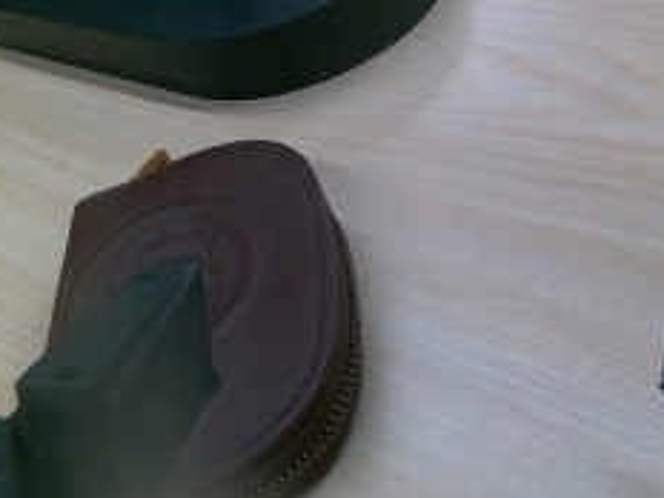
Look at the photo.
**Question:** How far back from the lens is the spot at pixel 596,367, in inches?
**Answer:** about 5.9 in

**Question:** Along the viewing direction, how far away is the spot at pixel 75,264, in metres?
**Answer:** about 0.190 m

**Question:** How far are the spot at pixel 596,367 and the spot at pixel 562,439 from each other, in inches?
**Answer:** about 0.8 in

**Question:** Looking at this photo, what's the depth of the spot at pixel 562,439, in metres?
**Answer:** about 0.143 m

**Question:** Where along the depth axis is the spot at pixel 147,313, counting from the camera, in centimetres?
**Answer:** about 8.3 cm

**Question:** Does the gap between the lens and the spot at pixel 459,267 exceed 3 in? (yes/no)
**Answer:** yes

